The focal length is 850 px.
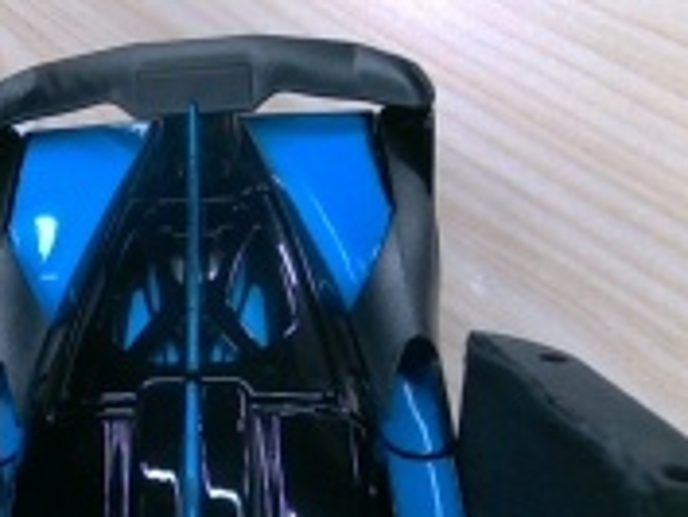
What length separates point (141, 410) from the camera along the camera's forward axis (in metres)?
0.081

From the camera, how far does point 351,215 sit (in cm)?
11.6

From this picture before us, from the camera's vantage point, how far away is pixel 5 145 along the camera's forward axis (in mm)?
120

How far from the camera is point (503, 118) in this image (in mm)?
172

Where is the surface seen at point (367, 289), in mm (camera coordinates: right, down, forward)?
(2, 4, 109)

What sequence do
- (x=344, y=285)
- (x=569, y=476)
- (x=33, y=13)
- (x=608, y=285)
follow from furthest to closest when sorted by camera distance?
1. (x=33, y=13)
2. (x=608, y=285)
3. (x=344, y=285)
4. (x=569, y=476)

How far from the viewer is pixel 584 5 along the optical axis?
193 millimetres

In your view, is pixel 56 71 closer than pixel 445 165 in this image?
Yes

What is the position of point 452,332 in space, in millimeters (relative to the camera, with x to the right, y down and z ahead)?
(17, 12, 143)

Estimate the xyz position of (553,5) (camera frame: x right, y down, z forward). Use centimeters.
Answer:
(4.1, -5.1, 19.3)

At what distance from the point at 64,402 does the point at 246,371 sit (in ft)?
0.074

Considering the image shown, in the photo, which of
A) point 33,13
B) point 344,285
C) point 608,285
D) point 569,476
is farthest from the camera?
point 33,13

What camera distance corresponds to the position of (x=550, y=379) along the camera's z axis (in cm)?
8.4

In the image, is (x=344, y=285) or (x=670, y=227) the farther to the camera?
(x=670, y=227)

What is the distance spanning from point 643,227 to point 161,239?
8.8 centimetres

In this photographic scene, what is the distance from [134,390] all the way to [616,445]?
0.044m

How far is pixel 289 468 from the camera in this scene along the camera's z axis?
3.37 inches

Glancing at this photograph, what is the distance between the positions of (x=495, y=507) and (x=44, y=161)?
0.077 meters

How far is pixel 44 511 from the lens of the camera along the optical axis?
7.6cm

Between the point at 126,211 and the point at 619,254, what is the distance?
0.085 metres

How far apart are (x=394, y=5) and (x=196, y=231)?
0.098m

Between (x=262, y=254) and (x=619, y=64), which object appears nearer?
(x=262, y=254)

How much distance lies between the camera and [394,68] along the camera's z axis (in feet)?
0.412
